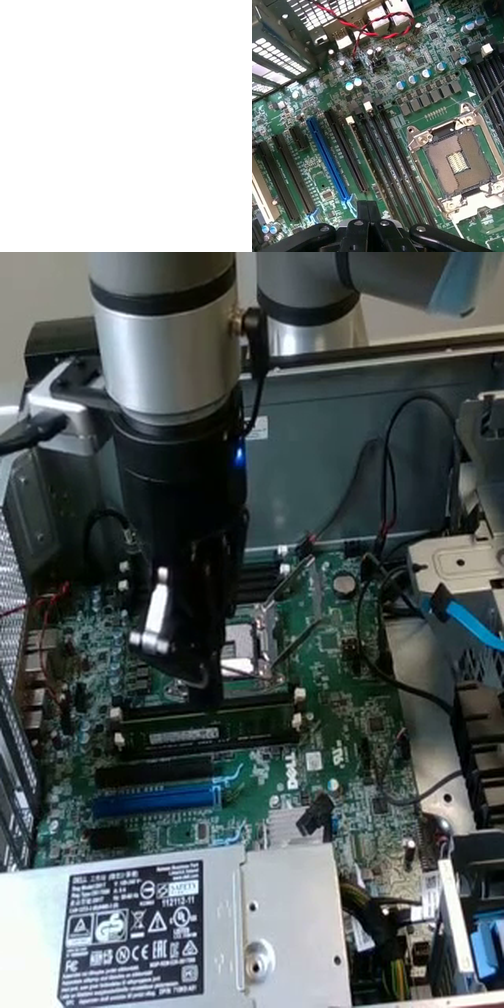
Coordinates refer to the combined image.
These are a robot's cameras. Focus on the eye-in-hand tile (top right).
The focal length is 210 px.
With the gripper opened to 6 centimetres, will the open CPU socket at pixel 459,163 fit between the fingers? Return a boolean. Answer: false
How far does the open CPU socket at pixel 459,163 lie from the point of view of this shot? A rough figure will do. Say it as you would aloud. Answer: twenty centimetres
